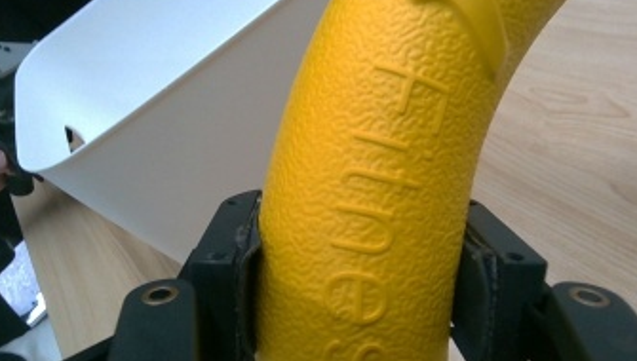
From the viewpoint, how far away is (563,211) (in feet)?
0.766

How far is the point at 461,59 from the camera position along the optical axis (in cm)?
6.7

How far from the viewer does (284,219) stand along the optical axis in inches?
2.91

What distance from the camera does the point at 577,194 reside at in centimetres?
23.6

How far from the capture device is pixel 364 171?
2.67 inches

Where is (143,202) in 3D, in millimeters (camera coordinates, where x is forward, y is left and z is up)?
(228, 97, -12)

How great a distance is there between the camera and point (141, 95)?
0.358 metres

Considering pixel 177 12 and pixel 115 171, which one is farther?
pixel 177 12

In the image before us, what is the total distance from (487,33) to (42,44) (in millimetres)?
342

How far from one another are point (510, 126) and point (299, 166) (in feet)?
0.817

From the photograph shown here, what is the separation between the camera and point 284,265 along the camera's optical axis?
0.241 feet

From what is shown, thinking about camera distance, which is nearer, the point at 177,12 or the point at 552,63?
the point at 552,63

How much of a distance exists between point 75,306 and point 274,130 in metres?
0.248

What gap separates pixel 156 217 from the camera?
0.239m

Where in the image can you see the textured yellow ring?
(377, 208)

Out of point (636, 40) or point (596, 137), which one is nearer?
point (596, 137)

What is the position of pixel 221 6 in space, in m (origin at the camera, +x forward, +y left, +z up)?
(0.363, 0.084, 0.150)

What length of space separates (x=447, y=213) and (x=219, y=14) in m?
0.347
